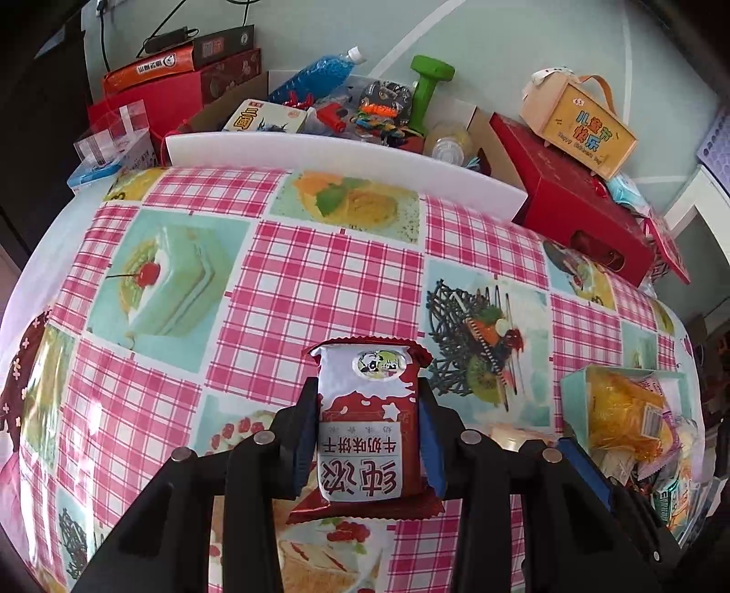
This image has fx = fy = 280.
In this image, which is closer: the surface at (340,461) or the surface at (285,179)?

the surface at (340,461)

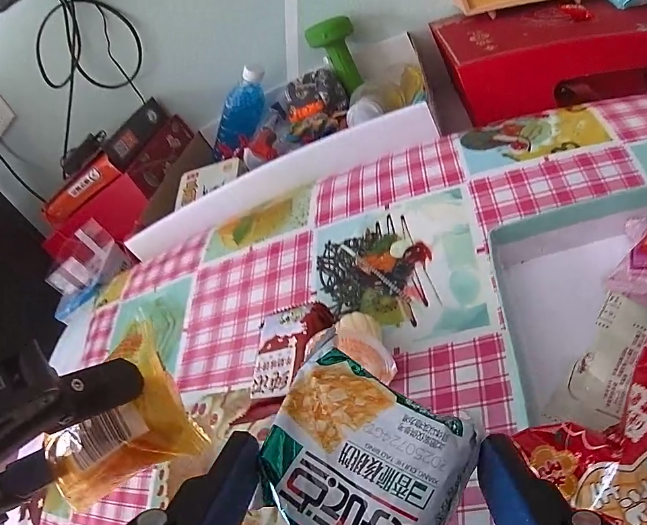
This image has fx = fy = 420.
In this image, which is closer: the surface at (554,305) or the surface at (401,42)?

the surface at (554,305)

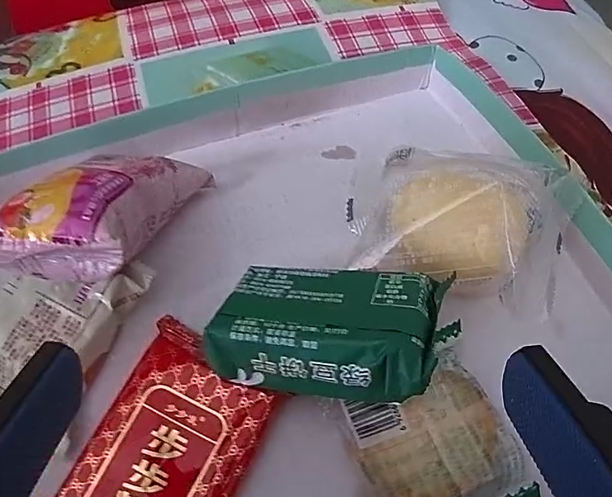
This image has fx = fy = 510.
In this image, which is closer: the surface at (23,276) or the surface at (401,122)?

the surface at (23,276)

